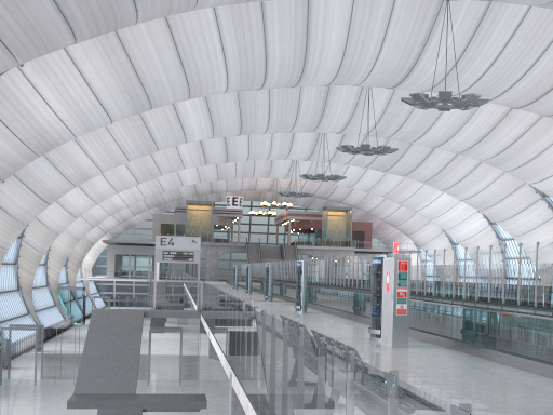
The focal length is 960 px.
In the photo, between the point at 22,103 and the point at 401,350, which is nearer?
the point at 401,350

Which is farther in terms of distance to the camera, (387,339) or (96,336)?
(96,336)

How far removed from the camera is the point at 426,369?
14.7m

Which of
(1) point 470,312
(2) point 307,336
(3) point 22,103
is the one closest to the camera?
(2) point 307,336

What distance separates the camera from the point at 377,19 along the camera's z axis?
45718 mm

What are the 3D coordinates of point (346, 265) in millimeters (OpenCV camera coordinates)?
(2965, 2459, 40630)

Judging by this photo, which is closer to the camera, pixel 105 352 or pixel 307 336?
pixel 307 336

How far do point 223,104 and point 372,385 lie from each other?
61.0 m

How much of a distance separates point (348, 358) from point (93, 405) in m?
21.8

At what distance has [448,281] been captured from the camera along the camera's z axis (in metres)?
25.0

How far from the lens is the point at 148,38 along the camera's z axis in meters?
44.8

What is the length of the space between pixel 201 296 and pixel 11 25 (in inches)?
400

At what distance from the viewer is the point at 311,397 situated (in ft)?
19.5

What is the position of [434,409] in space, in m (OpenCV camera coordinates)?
(0.52, 0.67, 3.11)

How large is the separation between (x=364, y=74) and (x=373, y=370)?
47544 mm

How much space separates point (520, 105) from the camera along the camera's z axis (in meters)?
53.9

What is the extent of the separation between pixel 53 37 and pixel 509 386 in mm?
23160

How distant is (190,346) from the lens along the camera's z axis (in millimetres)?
53367

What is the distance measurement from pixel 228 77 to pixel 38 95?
9.35 meters

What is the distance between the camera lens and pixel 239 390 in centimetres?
1270

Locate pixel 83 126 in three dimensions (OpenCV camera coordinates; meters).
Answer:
(-9.57, -3.97, 49.62)

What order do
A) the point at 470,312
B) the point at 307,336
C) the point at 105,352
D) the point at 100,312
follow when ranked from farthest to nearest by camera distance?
the point at 100,312 → the point at 105,352 → the point at 470,312 → the point at 307,336

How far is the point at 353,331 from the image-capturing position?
2412 cm
